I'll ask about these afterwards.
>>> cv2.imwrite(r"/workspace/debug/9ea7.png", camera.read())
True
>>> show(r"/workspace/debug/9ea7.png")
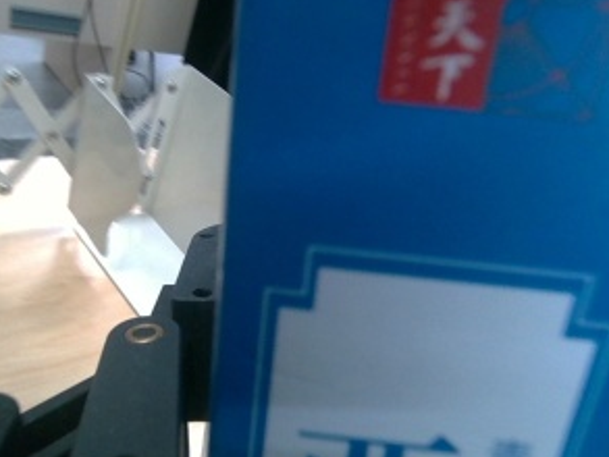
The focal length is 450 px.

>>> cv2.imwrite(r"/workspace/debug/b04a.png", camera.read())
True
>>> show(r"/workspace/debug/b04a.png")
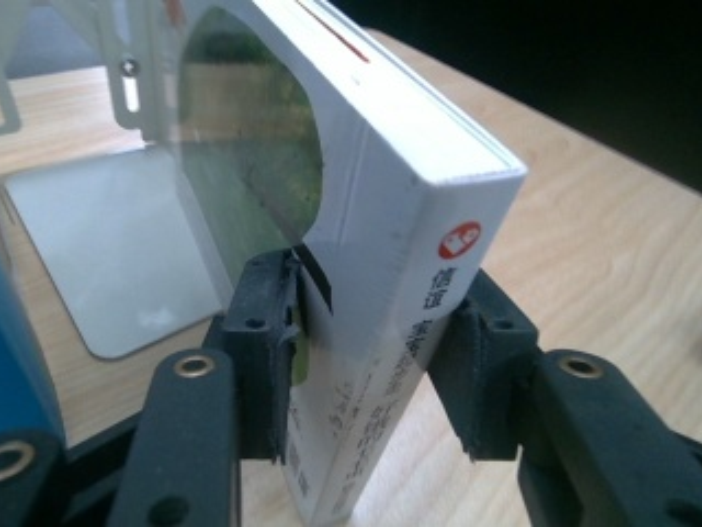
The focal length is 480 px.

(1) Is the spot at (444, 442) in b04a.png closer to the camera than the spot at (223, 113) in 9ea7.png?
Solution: Yes.
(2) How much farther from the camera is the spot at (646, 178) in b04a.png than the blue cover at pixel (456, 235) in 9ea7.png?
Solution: 11.8 inches.
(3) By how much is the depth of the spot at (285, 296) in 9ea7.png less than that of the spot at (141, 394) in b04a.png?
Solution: 4.4 inches.
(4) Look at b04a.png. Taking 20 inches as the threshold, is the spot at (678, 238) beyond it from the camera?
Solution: No.
